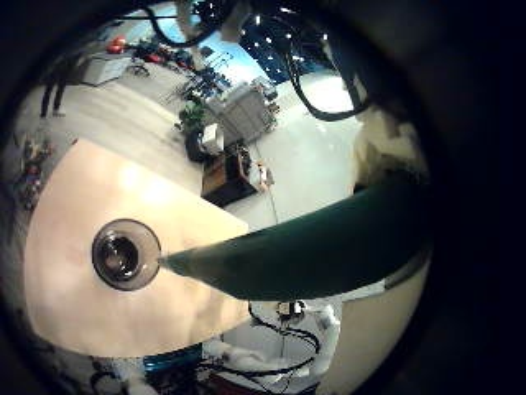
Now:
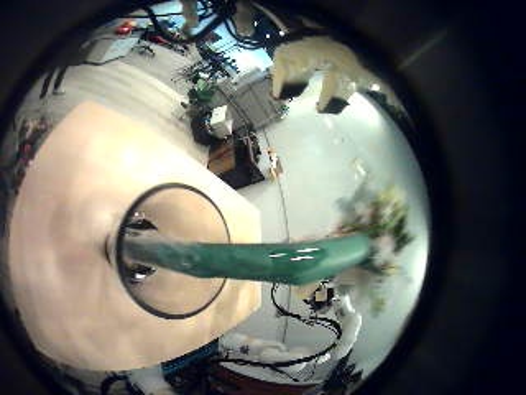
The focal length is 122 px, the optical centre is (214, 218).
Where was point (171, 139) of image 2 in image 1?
[166, 159]
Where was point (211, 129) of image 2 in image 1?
[203, 147]
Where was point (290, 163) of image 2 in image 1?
[280, 174]
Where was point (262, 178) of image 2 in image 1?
[253, 191]
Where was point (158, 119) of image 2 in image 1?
[155, 140]
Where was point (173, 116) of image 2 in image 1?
[168, 137]
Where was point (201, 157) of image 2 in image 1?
[196, 174]
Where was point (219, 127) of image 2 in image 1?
[211, 145]
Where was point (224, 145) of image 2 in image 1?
[217, 161]
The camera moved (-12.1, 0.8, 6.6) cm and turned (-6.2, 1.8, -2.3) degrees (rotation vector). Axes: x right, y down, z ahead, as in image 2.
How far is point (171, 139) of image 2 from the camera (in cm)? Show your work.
Same point in image 1: (166, 159)
Lens distortion: too large to triangulate
Depth by eye ≈ 132.9 cm
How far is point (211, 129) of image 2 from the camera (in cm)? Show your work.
Same point in image 1: (203, 147)
Lens distortion: too large to triangulate
Depth by eye ≈ 151.2 cm
